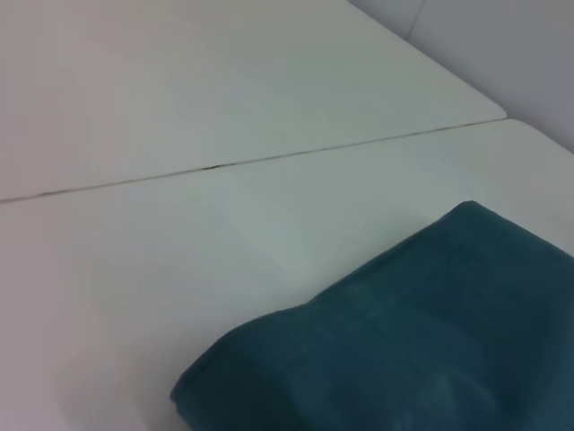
> i need the depth for the spot at pixel (429, 256)
A) 29 centimetres
B) 60 centimetres
C) 42 centimetres
D) 20 centimetres
A) 29 centimetres
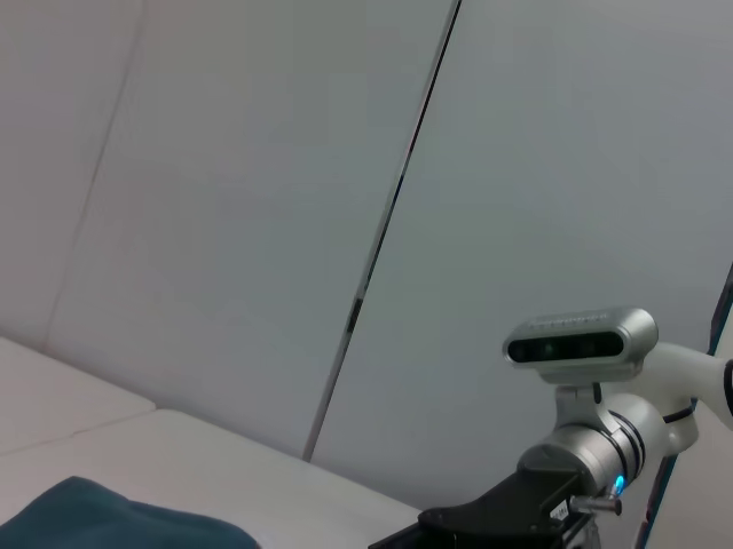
> i need the depth for the spot at pixel (582, 124)
A) 42 centimetres
B) 75 centimetres
B) 75 centimetres
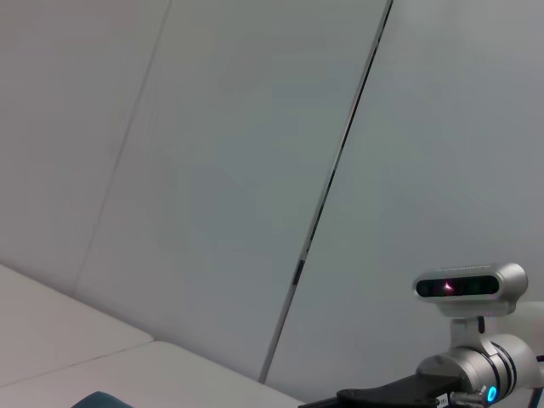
> i need the depth for the spot at pixel (64, 212)
A) 96 centimetres
B) 168 centimetres
C) 54 centimetres
A) 96 centimetres
